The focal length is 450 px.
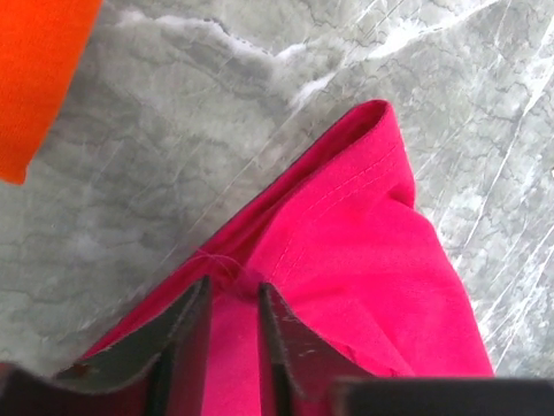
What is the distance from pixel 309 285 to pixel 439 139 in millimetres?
93

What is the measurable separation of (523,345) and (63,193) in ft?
1.089

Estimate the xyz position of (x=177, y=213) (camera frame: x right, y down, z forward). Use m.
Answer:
(-0.033, 0.002, 0.150)

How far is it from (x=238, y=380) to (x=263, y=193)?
7.8 centimetres

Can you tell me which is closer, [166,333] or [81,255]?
[166,333]

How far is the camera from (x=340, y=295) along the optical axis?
0.185m

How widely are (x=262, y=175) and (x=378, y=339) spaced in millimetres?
94

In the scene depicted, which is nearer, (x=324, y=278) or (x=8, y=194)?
(x=8, y=194)

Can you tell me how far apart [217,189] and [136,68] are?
4.7cm

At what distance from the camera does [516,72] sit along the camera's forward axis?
22.5 cm

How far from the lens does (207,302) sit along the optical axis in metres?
0.151

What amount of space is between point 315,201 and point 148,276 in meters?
0.064

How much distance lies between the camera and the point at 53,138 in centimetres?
12.3

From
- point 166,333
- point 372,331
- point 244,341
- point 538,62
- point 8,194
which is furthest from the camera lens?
point 538,62

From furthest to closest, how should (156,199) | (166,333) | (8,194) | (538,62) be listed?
1. (538,62)
2. (156,199)
3. (8,194)
4. (166,333)

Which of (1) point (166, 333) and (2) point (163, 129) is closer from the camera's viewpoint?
(1) point (166, 333)

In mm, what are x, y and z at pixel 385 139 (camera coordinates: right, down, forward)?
(40, -25, 171)

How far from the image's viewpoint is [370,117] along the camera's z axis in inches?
6.95

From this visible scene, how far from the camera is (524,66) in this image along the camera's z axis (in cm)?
22.7

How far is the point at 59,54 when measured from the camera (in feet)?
0.294

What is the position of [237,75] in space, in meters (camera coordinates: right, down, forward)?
(-0.013, -0.043, 0.147)

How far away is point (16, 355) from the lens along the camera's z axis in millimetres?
134

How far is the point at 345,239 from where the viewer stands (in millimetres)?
178
